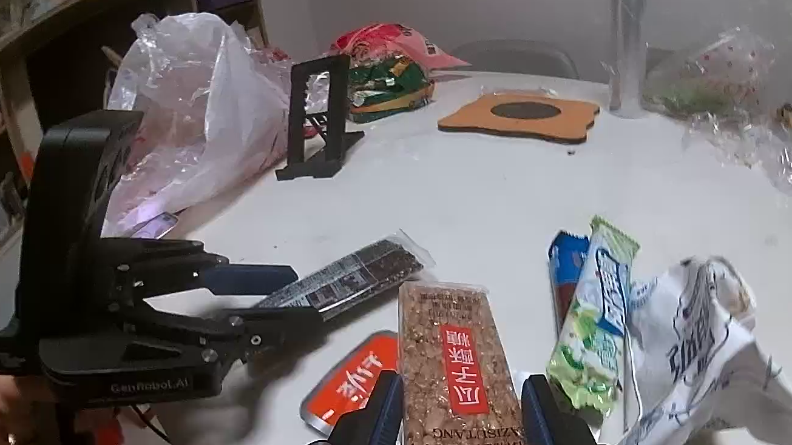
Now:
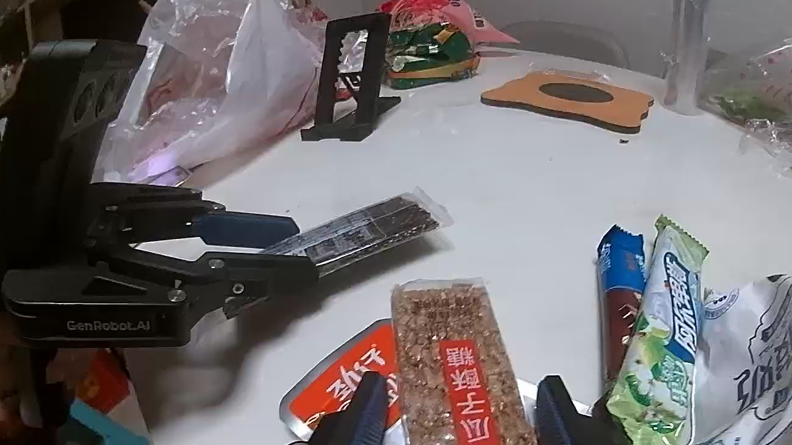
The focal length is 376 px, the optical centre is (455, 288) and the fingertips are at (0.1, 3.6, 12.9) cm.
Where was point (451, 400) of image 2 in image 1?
[447, 370]
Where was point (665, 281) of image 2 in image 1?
[596, 271]
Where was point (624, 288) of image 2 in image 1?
[571, 282]
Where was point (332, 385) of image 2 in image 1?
[341, 386]
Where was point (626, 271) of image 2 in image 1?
[572, 268]
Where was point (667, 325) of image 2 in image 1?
[598, 306]
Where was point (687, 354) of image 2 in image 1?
[615, 330]
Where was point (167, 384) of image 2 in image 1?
[191, 424]
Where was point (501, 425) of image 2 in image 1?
[491, 396]
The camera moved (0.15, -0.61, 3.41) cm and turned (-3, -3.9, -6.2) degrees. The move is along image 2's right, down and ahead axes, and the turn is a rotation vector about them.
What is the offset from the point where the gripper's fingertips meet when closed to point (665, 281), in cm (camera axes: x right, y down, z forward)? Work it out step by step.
Same point in image 1: (596, 271)
Lens distortion: too large to triangulate
Estimated depth ≈ 14.2 cm
Right of the camera ≈ 8.9 cm
Down from the camera ≈ -0.3 cm
Offset = (right, down, depth) - fingertips = (8.9, -0.3, 14.2) - (0.1, 3.6, 12.9) = (8.8, -3.9, 1.3) cm
Is that point where the fingertips would close? no
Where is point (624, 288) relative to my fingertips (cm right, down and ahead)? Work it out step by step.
Same point in image 1: (571, 282)
Lens distortion: too large to triangulate
Estimated depth ≈ 15.4 cm
Right of the camera ≈ 7.5 cm
Down from the camera ≈ 0.0 cm
Offset = (right, down, depth) - fingertips = (7.5, 0.0, 15.4) - (0.1, 3.6, 12.9) = (7.4, -3.6, 2.5) cm
Is that point where the fingertips would close? no
